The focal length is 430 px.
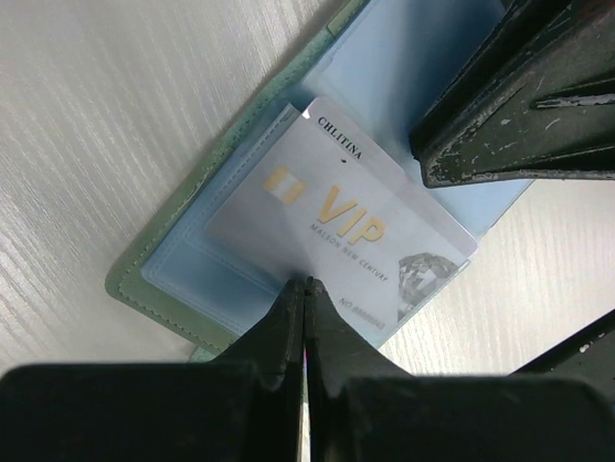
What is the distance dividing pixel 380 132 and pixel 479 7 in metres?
0.050

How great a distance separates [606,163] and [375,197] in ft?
0.211

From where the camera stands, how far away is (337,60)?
0.128 metres

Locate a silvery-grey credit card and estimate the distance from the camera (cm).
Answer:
(341, 228), 14.3 cm

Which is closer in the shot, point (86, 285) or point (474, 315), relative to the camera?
point (86, 285)

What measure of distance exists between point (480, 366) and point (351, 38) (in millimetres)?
165

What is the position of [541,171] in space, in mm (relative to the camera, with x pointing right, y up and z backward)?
(67, 17, -124)

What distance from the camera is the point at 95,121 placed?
4.57 inches

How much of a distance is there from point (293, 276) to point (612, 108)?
101 millimetres

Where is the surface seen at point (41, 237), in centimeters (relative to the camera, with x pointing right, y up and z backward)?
(-7.6, -0.2, -12.1)

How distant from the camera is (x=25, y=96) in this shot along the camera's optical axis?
0.357 feet

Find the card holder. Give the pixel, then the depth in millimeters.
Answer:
(180,262), 133 millimeters

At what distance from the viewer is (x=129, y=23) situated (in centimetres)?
11.1

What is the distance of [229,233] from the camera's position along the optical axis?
134mm

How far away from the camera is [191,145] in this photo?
127 millimetres

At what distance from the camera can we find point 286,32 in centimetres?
12.6

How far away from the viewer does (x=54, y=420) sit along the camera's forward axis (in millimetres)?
31

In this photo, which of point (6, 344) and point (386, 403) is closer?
point (386, 403)

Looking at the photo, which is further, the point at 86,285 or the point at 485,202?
the point at 485,202
